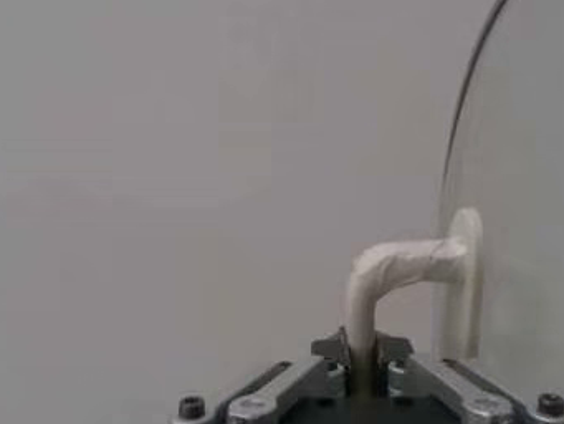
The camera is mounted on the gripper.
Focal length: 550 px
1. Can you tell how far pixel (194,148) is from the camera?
Roughly 54 cm.
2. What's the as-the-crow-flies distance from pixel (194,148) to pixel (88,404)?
Roughly 27 cm.
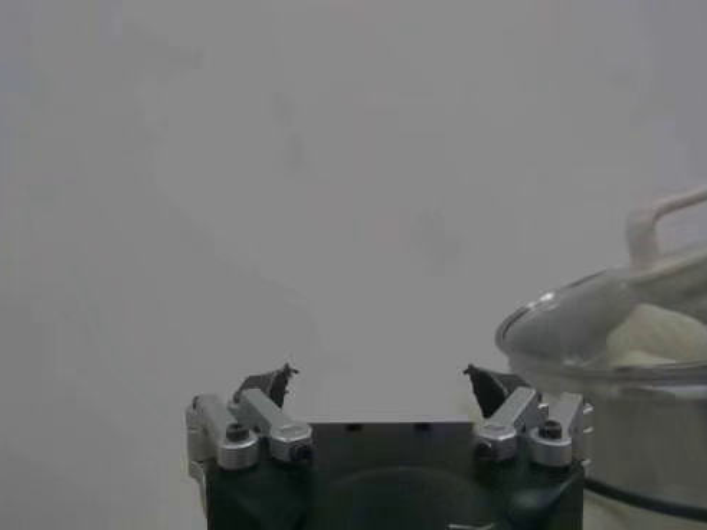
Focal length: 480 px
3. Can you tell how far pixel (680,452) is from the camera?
Roughly 23 cm.
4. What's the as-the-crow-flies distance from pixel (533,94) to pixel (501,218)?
Roughly 16 cm.
